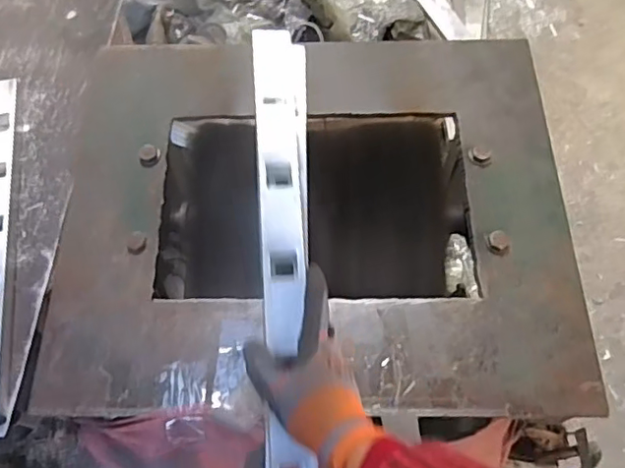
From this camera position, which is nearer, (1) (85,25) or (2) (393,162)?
(2) (393,162)

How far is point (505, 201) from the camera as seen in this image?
0.693m

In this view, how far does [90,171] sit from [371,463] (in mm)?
478

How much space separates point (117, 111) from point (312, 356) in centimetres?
42.0

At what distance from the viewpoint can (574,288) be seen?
0.645m

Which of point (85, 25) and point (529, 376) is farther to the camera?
point (85, 25)

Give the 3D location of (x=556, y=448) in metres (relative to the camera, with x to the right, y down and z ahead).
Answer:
(0.292, 0.257, 0.710)

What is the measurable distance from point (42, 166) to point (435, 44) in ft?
2.004

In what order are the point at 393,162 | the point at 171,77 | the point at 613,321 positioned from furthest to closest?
the point at 613,321 → the point at 171,77 → the point at 393,162

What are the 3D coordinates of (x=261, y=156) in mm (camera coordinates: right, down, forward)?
(-52, -78, 590)

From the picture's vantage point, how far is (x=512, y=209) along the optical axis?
688mm

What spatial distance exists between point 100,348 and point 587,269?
1199 millimetres

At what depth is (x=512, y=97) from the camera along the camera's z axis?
756mm

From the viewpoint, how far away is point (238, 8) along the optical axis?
4.709ft

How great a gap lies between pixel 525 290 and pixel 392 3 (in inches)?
39.07

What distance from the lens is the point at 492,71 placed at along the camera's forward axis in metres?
0.779

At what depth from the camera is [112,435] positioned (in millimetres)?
615

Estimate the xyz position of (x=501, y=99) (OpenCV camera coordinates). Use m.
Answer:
(0.241, -0.171, 0.756)

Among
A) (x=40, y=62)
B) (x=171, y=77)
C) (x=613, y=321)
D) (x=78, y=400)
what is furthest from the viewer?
(x=613, y=321)

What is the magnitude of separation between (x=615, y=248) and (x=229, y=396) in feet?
3.877

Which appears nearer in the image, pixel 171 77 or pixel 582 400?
pixel 582 400

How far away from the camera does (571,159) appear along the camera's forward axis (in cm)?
154.1

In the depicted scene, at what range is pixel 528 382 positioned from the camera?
0.605 meters
